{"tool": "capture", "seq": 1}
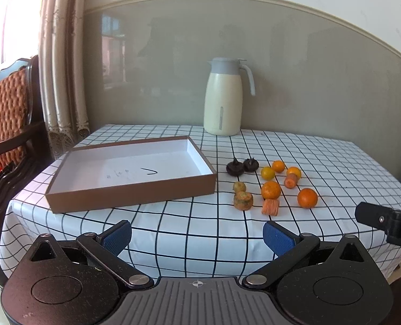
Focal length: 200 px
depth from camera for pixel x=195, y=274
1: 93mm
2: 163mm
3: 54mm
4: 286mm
4
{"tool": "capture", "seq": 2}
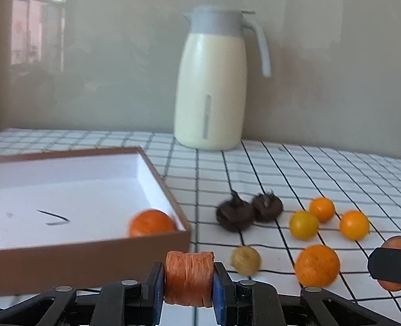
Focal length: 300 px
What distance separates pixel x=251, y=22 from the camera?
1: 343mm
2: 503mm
2
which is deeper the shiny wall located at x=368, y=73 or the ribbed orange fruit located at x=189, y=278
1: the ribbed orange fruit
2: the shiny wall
2
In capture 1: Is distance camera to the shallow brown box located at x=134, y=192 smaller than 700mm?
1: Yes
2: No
1
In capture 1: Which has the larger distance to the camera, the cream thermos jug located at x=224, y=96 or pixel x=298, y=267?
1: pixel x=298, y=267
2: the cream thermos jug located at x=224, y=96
2
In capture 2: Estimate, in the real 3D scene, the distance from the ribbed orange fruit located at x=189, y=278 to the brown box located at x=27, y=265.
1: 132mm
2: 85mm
1
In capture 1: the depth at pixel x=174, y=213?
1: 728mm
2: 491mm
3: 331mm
3
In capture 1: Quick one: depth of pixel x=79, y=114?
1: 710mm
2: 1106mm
1
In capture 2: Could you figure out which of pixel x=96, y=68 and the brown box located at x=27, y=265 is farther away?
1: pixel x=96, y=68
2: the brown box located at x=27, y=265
1
